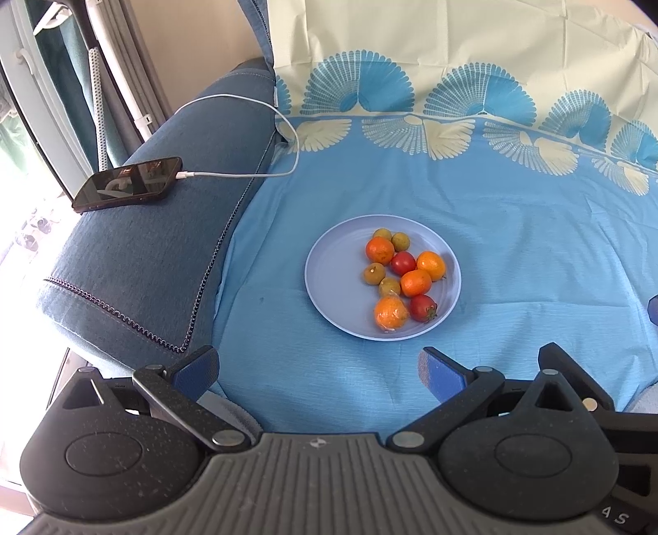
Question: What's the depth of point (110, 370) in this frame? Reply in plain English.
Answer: Approximately 11.3 inches.

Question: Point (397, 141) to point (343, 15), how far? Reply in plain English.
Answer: They're about 12.6 inches apart.

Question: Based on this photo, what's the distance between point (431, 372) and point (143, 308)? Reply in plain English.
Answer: The distance is about 10.8 inches.

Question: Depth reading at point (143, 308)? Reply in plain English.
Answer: About 10.7 inches.

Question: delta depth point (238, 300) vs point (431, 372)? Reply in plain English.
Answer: I'd say 10.9 inches.

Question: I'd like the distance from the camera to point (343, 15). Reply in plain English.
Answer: The depth is 19.1 inches.

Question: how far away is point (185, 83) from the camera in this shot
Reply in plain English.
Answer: Maybe 32.1 inches.

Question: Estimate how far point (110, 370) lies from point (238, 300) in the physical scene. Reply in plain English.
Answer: I get 7.6 inches.

